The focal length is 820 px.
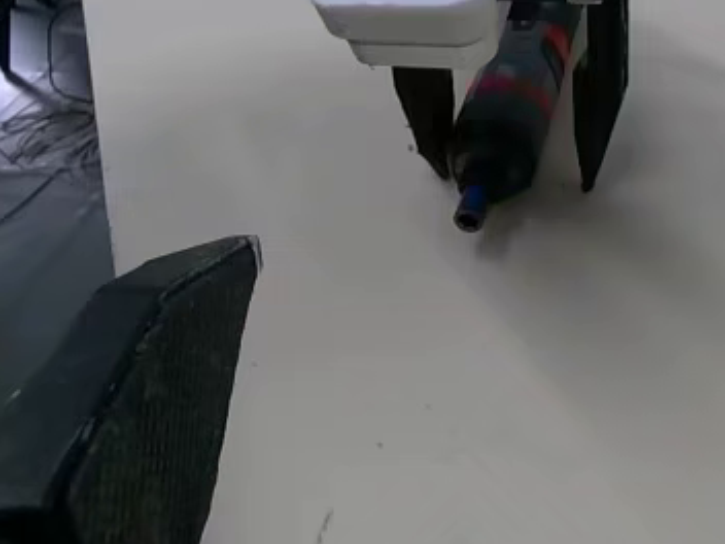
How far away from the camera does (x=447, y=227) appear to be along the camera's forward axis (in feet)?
0.94

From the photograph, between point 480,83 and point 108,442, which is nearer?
point 108,442

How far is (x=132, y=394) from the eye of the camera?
0.07m

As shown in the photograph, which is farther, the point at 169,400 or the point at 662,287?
the point at 662,287

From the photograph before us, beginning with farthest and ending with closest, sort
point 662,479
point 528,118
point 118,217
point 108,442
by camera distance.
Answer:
point 118,217, point 528,118, point 662,479, point 108,442

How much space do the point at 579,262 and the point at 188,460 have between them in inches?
7.93

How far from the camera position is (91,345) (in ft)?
0.24

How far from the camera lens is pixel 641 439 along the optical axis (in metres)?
0.21

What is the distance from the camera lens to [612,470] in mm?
206

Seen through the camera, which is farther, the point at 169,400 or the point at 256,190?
the point at 256,190

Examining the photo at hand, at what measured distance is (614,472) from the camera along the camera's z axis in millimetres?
206

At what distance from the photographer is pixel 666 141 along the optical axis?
0.29 meters

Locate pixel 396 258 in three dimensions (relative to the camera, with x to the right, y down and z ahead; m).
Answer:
(0.012, -0.005, 0.285)

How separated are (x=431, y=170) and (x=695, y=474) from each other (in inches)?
6.19

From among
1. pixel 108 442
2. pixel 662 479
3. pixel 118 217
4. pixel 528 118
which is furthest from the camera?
pixel 118 217

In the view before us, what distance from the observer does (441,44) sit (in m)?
0.20

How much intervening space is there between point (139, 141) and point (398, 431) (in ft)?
0.71

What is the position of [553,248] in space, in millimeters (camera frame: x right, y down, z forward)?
(65, -8, 269)

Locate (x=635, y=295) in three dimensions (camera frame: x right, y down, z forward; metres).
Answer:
(0.085, 0.008, 0.246)

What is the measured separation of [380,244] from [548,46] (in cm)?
9.9

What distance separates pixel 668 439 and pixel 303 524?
0.322ft

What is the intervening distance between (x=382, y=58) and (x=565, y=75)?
5.37 inches

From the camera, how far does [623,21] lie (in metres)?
0.21
